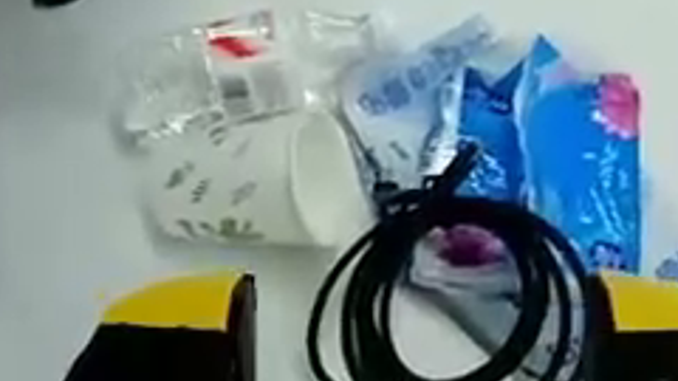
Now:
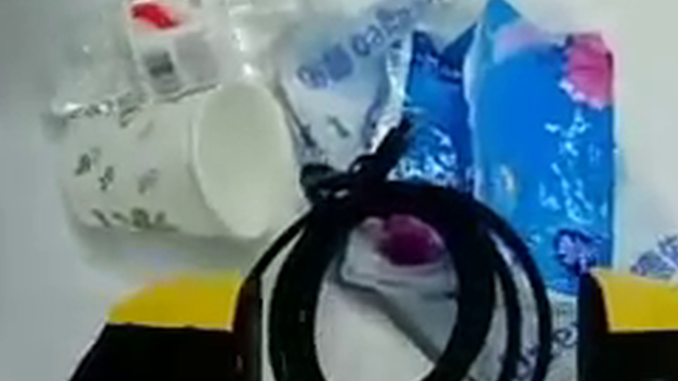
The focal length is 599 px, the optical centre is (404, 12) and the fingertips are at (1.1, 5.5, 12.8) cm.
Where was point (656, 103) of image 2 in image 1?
out of view
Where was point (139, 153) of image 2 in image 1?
[235, 169]
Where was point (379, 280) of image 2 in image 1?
[444, 282]
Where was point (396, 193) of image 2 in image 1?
[462, 207]
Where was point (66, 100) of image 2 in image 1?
[135, 117]
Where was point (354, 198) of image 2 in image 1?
[423, 212]
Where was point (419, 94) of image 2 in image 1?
[472, 123]
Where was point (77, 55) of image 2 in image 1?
[146, 76]
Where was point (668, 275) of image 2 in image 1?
out of view
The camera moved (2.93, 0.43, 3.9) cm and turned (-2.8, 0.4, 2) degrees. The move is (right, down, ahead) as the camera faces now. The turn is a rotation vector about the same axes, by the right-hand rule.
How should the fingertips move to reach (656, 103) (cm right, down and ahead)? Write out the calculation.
Match in image 1: out of view, so can't triangulate
Depth by eye ≈ 28.7 cm
Right of the camera ≈ 13.0 cm
Down from the camera ≈ 4.7 cm
From the fingertips = (right, down, depth) - fingertips = (13.0, 4.7, 28.7) - (1.1, 5.5, 12.8) = (11.9, -0.8, 15.9) cm
Between the fingers? no
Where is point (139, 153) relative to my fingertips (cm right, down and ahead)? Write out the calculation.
Match in image 1: (235, 169)
Lens distortion: too large to triangulate
Depth by eye ≈ 21.0 cm
Right of the camera ≈ -10.2 cm
Down from the camera ≈ 5.5 cm
From the fingertips = (right, down, depth) - fingertips = (-10.2, 5.5, 21.0) - (1.1, 5.5, 12.8) = (-11.3, 0.0, 8.2) cm
Between the fingers? no
